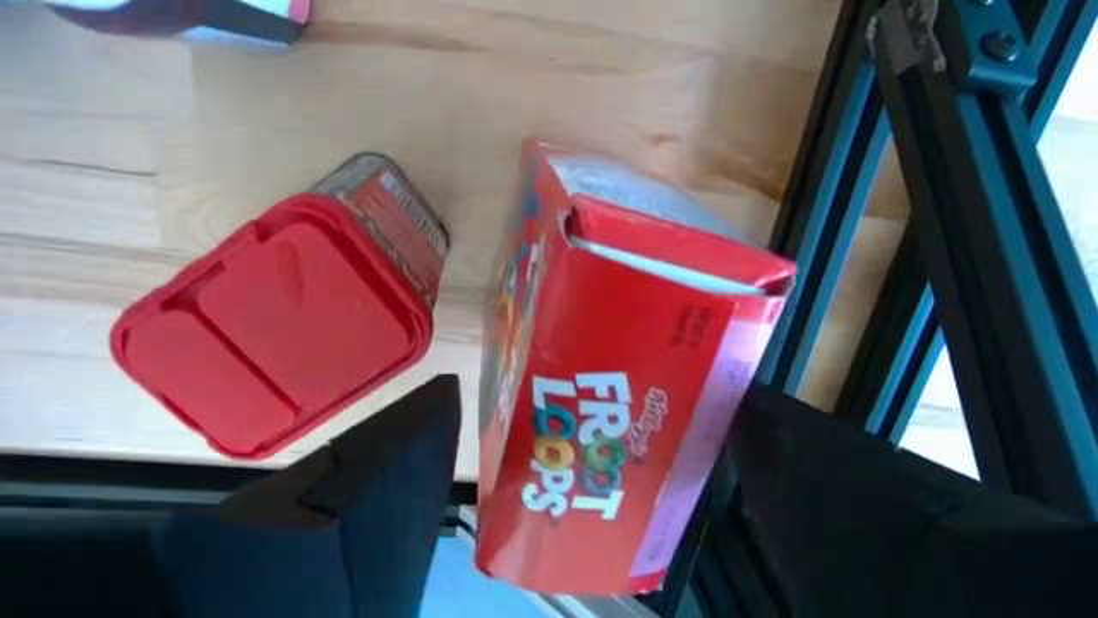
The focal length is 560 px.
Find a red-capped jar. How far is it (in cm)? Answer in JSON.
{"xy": [275, 327], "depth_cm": 12.2}
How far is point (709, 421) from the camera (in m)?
0.089
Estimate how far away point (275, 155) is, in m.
0.183
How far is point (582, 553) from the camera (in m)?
0.096
